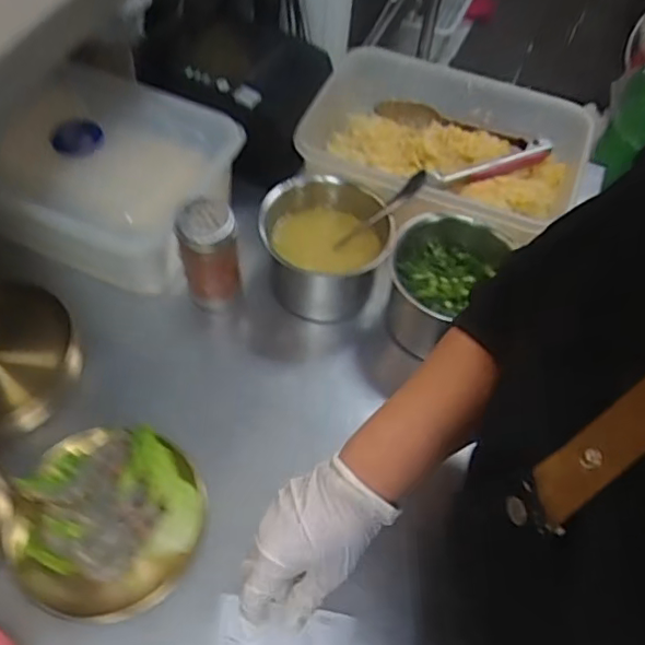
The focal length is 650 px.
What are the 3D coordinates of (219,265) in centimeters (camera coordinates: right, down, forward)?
(-10.8, -6.0, 67.2)

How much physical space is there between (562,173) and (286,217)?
1.059ft

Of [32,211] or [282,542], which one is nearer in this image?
[282,542]

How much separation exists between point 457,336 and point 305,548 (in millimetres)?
187

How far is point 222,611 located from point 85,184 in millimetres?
435

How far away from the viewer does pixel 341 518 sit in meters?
0.439

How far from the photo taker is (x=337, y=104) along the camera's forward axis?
0.771 metres

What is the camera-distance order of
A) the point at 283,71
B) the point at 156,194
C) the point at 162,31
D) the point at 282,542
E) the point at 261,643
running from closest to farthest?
1. the point at 282,542
2. the point at 261,643
3. the point at 156,194
4. the point at 283,71
5. the point at 162,31

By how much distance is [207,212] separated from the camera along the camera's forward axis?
0.628 meters

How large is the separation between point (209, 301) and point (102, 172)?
17.7 centimetres

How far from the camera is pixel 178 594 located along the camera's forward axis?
542 mm

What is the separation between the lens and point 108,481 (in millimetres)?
582

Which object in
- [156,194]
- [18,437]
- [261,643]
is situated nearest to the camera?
[261,643]

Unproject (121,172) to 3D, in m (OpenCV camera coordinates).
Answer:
(-0.217, -0.162, 0.697)

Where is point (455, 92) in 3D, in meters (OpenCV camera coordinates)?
(0.156, -0.271, 0.760)

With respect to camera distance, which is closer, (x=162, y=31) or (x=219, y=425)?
(x=219, y=425)

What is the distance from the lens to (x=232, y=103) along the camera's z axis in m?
0.732

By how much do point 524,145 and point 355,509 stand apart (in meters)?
0.488

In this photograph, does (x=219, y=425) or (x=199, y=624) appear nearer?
(x=199, y=624)

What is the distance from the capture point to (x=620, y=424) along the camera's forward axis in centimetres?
25.9

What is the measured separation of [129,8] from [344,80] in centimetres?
32.1

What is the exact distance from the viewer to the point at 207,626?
527 millimetres

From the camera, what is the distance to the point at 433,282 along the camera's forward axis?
68.2 cm
